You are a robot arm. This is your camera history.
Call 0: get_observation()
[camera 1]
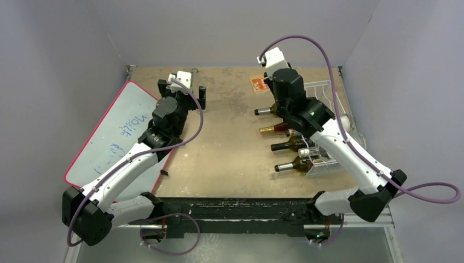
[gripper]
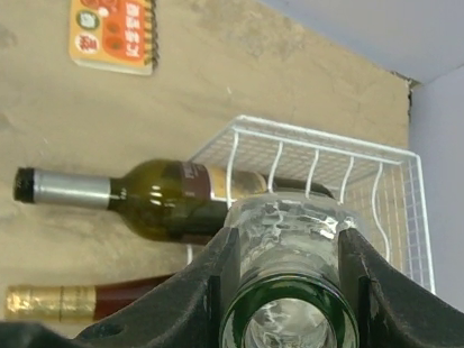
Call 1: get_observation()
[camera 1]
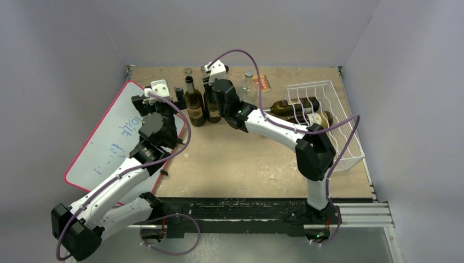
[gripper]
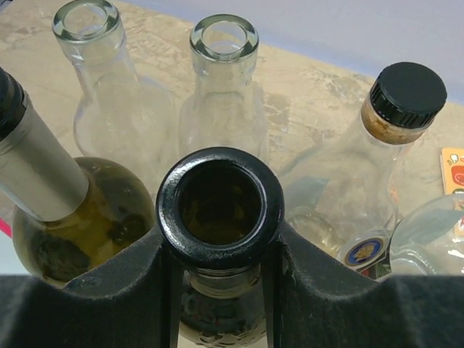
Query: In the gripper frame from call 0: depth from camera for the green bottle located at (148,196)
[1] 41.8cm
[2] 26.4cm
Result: 1
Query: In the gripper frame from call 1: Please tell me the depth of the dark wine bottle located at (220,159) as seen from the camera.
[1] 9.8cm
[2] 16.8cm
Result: 1
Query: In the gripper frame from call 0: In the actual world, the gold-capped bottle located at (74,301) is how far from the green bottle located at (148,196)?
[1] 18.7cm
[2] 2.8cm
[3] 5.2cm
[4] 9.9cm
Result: 4
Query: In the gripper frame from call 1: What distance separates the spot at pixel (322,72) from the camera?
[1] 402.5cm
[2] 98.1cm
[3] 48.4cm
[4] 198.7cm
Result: 3
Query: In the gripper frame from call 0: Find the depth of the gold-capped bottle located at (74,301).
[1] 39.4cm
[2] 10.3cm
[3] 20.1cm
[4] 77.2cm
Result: 1
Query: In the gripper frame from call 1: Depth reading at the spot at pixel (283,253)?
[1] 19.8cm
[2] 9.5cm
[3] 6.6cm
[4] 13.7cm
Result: 2
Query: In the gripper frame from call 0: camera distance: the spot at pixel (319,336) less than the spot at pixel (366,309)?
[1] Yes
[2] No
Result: 2
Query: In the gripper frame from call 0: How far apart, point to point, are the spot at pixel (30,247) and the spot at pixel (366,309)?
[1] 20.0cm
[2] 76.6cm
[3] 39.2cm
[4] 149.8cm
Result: 3
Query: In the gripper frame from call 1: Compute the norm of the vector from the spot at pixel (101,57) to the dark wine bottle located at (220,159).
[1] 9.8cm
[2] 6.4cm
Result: 1
